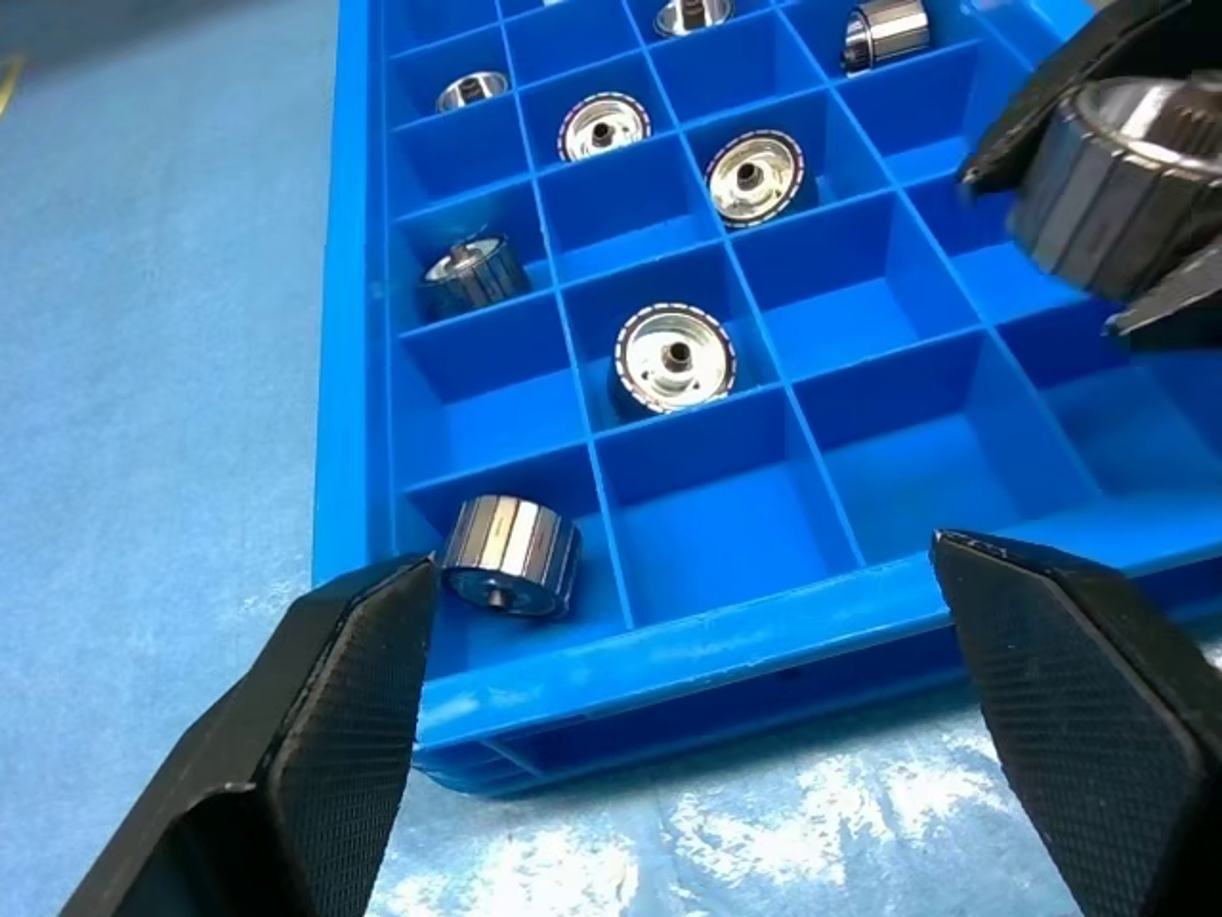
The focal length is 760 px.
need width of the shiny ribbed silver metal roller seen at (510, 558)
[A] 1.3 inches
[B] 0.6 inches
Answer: [A] 1.3 inches
